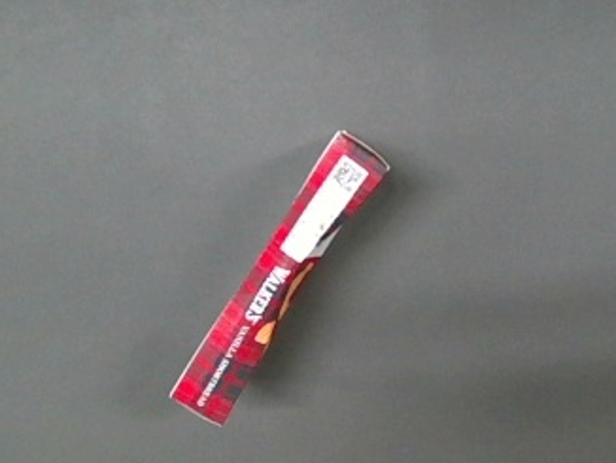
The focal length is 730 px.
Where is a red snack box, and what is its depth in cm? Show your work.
Pixel: (280, 278)
Opposite edges: (193, 411), (366, 145)
Span in pixels = √((366 - 193)² + (411 - 145)²) = 317 px
Physical span ≈ 21.8 cm
Distance = focal length · physical span / span in pixels = 730 · 21.8 / 317 = 50.2 cm
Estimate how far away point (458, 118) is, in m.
0.547
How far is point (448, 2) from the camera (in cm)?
53.5
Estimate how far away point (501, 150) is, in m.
0.551
